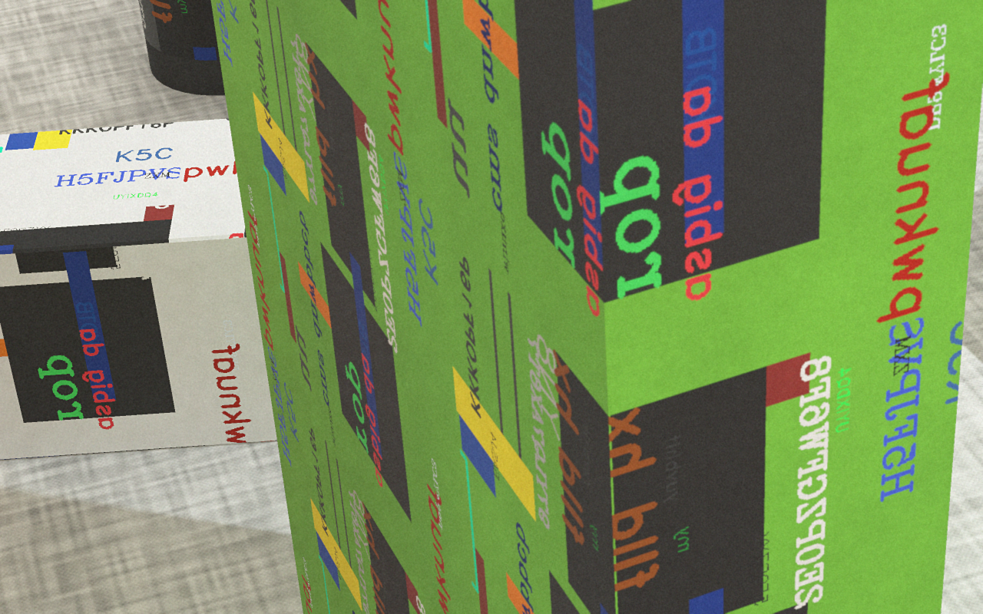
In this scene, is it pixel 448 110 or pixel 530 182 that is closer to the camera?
pixel 530 182

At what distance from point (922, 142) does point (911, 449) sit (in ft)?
0.174

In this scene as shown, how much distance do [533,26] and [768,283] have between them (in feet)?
0.157

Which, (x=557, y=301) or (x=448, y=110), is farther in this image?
(x=448, y=110)

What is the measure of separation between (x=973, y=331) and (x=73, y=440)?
272 mm

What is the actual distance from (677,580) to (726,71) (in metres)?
0.082

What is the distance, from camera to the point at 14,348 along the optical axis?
0.599 metres

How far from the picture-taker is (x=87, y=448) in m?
0.620

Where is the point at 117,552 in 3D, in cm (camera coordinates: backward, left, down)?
(-58.5, 10.3, 6.8)

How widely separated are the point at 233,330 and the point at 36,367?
58 mm

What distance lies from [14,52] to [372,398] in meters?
0.474

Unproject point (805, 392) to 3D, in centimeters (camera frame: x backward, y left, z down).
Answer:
(-30.0, -4.5, 1.2)

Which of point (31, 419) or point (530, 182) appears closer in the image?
point (530, 182)

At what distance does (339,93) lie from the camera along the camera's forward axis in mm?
372

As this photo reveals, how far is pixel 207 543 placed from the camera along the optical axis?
0.586 m

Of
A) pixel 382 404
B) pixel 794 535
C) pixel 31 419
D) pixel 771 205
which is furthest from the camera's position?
pixel 31 419

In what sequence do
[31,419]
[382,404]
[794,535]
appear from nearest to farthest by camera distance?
[794,535] < [382,404] < [31,419]

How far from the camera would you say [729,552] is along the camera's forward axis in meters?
0.311

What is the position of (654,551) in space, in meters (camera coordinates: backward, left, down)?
(-0.304, -0.023, 0.035)

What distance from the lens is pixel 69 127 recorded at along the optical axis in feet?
2.581

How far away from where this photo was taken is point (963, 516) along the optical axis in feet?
1.889

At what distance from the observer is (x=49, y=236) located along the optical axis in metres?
0.586

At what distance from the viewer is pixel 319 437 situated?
18.43 inches
